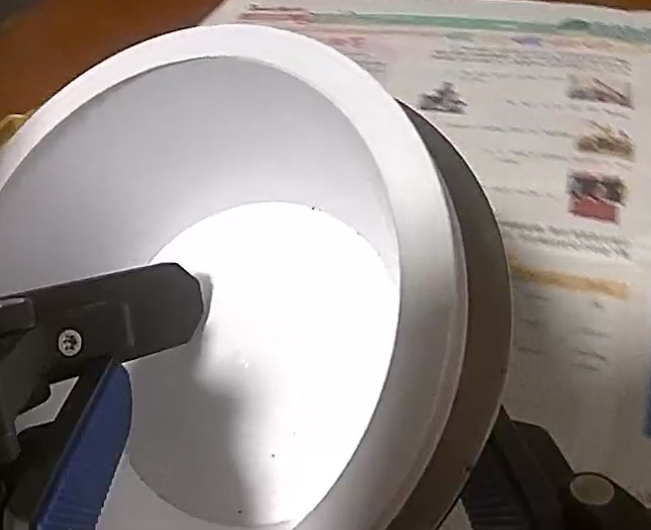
From the camera's viewpoint, the closer of pixel (650, 178) and pixel (211, 275) is pixel (211, 275).
In the real scene, pixel (480, 136) and pixel (556, 81) are separated by 0.060 m, point to point.
The range from the camera to pixel (595, 525) is 0.072 m.
The range from the camera to pixel (556, 81) is 0.300 m.
